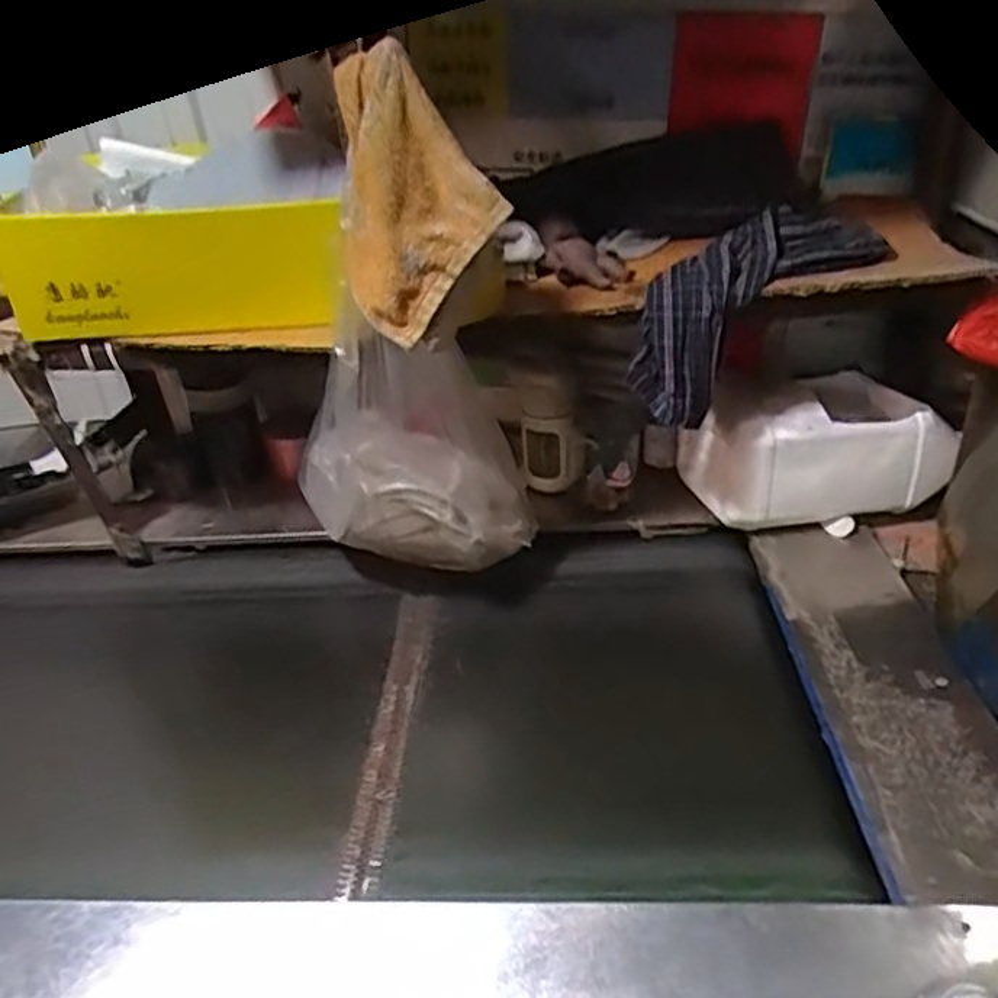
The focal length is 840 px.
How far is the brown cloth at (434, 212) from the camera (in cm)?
67.3
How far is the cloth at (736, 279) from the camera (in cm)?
81.8
